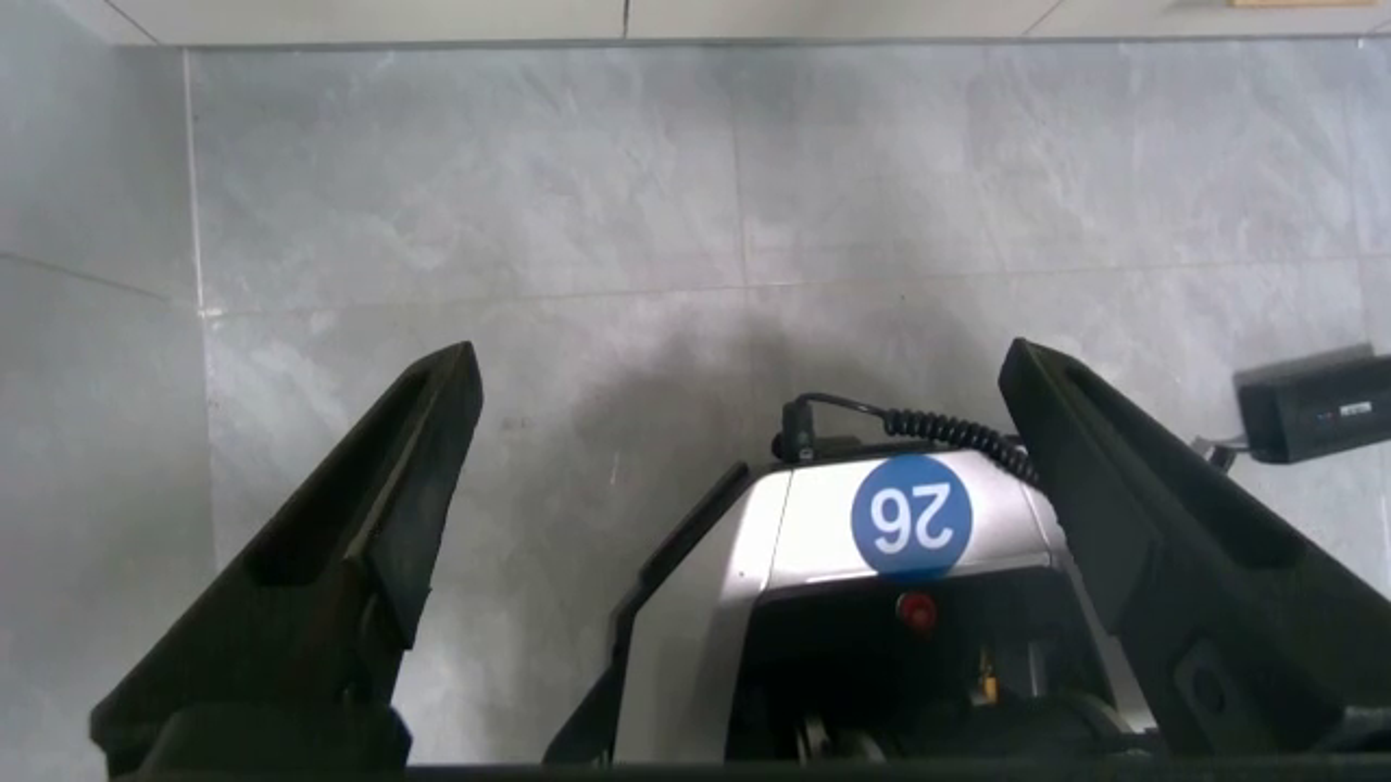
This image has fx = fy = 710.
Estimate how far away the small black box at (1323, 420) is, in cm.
82.7
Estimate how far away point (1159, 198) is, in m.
0.838
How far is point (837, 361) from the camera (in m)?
0.779
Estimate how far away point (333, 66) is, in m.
0.711
